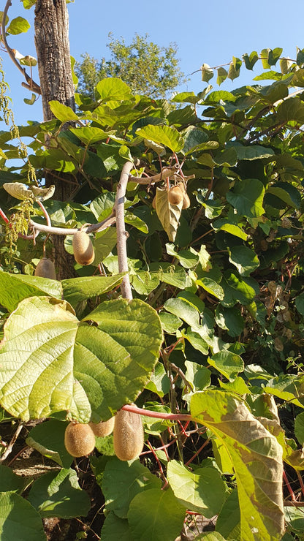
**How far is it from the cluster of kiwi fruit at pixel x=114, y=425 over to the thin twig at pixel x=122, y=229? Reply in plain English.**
Around 281 millimetres.

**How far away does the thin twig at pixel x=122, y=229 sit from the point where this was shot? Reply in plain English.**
Somewhere near 913 millimetres.

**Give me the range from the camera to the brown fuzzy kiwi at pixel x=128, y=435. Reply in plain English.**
Around 809 millimetres.

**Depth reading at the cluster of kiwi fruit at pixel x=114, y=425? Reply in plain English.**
I'd say 834 millimetres.

